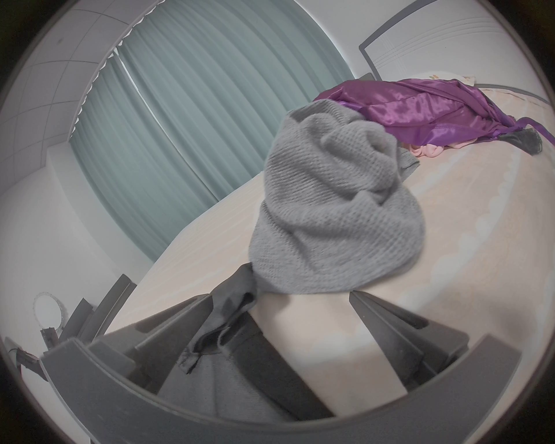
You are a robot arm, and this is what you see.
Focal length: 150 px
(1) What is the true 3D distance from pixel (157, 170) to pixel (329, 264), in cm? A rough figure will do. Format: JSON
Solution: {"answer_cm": 189}
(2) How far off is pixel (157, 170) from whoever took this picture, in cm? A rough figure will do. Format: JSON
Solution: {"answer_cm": 130}
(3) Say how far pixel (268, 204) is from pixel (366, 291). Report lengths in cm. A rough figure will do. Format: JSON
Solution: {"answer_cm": 9}
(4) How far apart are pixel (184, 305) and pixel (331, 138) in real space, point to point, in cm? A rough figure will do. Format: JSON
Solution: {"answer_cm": 14}
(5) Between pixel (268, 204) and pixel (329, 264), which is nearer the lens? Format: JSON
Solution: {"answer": "pixel (329, 264)"}
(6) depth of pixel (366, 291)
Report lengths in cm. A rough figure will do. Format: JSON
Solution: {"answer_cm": 8}
